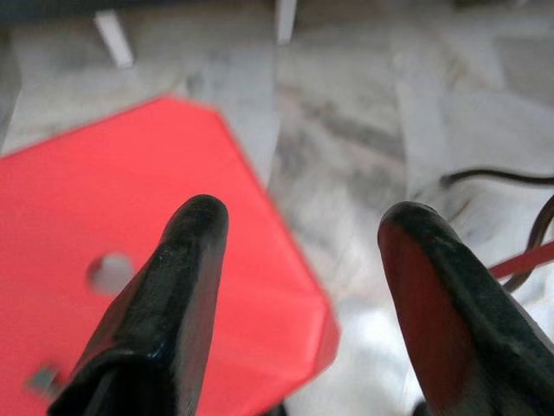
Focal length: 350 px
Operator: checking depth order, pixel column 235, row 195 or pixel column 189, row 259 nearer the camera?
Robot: Pixel column 189, row 259, it seems.
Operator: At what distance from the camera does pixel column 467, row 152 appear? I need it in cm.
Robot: I'd say 85.4 cm.
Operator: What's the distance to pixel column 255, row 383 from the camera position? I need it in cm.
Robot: Pixel column 255, row 383 sits about 23.9 cm away.
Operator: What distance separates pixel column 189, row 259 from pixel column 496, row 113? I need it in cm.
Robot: The distance is about 104.2 cm.
